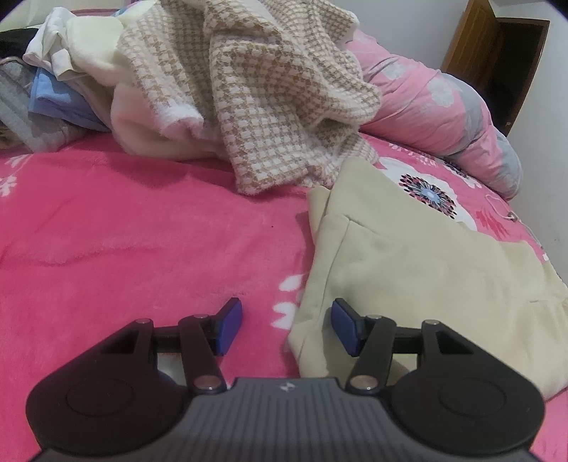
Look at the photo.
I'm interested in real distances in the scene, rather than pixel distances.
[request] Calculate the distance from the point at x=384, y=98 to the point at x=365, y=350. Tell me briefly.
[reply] Around 563 mm, point to point.
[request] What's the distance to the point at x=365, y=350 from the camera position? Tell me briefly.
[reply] 77 mm.
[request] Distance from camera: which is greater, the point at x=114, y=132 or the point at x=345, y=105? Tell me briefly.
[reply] The point at x=345, y=105.
